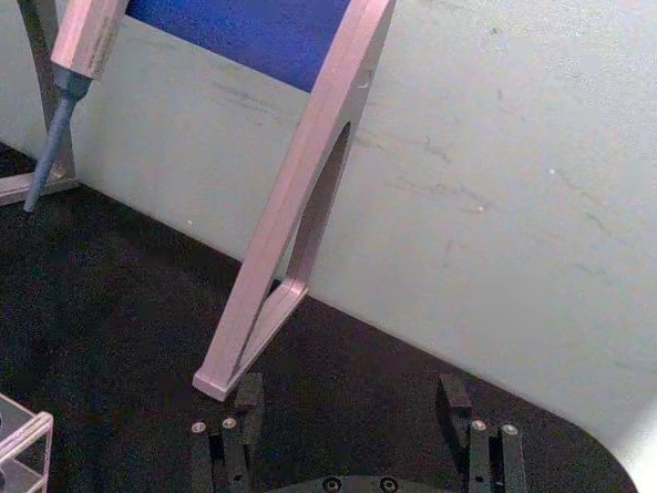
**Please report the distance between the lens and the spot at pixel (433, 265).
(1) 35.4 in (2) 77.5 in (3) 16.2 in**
3

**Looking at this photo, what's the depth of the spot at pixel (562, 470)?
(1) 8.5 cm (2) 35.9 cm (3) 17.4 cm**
2

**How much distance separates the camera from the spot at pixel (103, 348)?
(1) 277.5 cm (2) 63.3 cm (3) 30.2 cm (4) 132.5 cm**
3

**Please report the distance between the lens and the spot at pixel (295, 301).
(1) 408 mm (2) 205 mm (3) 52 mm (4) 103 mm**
1

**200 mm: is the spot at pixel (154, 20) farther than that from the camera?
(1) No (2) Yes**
2

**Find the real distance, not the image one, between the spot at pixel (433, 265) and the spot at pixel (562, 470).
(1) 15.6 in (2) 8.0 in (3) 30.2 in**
2

